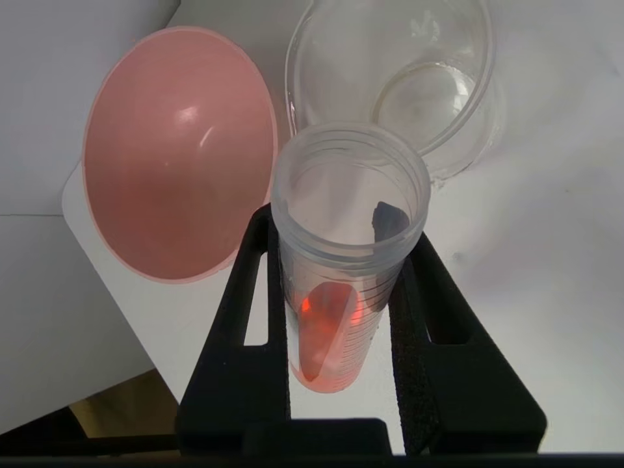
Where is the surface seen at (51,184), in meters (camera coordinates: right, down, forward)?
(-0.244, -0.047, 0.381)

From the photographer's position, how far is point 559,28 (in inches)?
8.82

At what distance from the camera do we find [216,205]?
1.018ft

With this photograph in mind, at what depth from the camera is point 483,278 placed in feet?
0.804

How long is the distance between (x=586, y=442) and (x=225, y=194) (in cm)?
26.6

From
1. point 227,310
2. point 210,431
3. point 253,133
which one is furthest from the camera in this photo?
point 253,133

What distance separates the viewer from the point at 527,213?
23.4 centimetres

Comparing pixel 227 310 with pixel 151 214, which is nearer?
pixel 227 310

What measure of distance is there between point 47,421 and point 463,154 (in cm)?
93.6

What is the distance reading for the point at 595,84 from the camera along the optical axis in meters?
0.219

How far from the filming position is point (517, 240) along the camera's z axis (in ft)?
0.777

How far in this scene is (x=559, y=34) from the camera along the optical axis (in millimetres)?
224

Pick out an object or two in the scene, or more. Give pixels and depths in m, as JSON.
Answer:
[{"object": "red tube", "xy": [340, 259], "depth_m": 0.092}]

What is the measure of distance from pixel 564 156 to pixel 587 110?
25 millimetres

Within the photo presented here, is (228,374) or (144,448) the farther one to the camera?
(144,448)

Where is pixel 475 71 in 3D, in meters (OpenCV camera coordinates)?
(0.093, -0.093, 0.240)

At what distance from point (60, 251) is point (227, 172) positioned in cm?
26.4

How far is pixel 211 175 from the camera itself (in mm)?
313
